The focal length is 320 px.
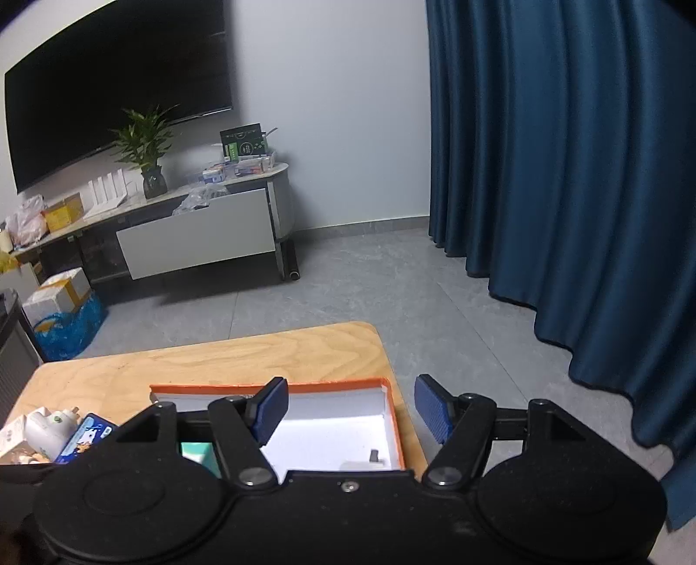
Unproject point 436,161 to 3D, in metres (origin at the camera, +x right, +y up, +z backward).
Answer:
(0.373, 0.620, -1.275)

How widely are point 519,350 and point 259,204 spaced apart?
93.5cm

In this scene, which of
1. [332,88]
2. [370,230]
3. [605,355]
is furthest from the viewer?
[370,230]

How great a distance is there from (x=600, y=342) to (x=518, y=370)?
24.9 centimetres

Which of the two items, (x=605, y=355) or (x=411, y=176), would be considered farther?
(x=411, y=176)

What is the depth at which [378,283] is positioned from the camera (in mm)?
1241

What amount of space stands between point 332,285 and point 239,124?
2.784 ft

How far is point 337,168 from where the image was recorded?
1.425 metres

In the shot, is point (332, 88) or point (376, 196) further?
point (376, 196)

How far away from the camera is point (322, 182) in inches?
57.25

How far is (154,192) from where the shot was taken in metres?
1.096

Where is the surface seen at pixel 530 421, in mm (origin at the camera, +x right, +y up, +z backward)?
(50, -32, -76)

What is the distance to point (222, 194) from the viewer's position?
1.012 m

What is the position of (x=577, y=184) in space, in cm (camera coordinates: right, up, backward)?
(57.1, 30.2, -62.7)

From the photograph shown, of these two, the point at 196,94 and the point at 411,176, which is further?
the point at 411,176

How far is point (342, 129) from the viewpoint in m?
1.321

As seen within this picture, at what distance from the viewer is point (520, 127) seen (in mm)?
745

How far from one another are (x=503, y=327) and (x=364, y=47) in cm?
129.5

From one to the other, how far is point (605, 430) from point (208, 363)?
862 mm

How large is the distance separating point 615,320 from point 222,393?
809 millimetres

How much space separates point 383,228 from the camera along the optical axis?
5.308 ft

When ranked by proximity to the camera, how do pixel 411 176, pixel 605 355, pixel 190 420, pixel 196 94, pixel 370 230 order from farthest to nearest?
pixel 370 230
pixel 411 176
pixel 196 94
pixel 605 355
pixel 190 420

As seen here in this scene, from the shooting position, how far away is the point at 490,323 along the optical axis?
983mm
